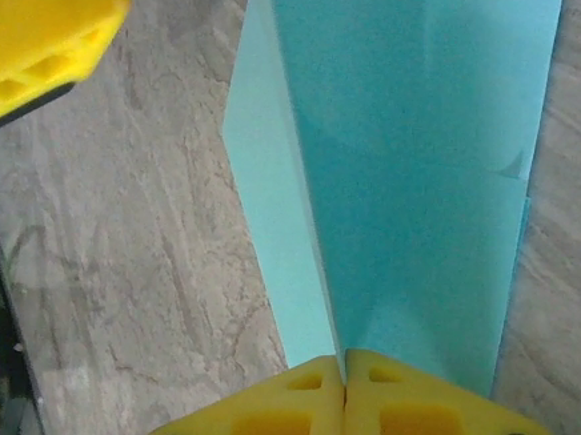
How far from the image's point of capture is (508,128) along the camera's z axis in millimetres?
85

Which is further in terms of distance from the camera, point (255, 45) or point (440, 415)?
point (255, 45)

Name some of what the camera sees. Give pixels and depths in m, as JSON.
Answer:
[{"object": "paper", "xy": [431, 103], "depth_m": 0.098}]

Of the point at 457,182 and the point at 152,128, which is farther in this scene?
the point at 152,128

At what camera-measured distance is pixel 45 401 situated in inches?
11.14

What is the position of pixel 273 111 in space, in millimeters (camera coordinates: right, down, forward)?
(-4, -29, 139)

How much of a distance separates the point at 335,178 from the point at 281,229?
23 mm

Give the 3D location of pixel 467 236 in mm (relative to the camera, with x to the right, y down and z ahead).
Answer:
(31, 3, 90)

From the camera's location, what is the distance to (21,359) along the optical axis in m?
0.325

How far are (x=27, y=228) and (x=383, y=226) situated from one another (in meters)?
0.303

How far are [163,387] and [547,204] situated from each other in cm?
14.3

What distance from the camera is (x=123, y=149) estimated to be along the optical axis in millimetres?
227

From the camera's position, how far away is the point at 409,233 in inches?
3.95

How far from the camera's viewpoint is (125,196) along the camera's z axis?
220mm

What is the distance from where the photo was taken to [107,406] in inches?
8.58

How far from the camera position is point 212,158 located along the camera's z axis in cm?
16.5

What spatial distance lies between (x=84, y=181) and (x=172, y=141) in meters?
0.095

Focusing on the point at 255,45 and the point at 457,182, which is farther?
the point at 255,45
